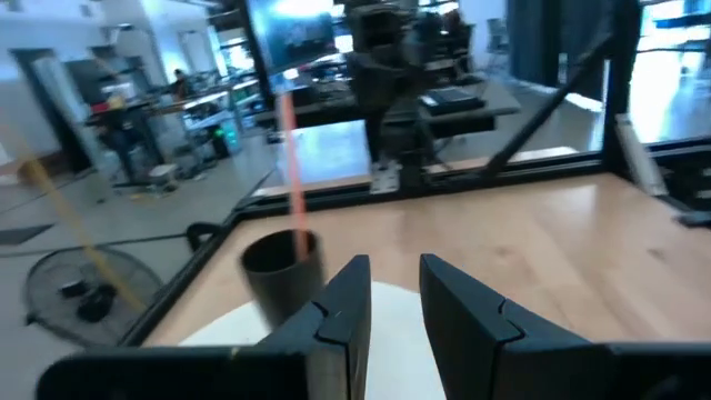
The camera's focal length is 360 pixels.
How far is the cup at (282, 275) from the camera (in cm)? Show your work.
Actual size ~ 6.6 cm
Edges: (252, 291), (320, 257)
Apparent size = sqrt((320 - 252)**2 + (291 - 257)**2) = 76 px
Distance = focal length * actual size / apparent size = 360 * 6.6 / 76 = 31.3 cm
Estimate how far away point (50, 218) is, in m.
3.996
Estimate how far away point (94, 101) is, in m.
4.541
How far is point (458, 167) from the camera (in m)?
0.833
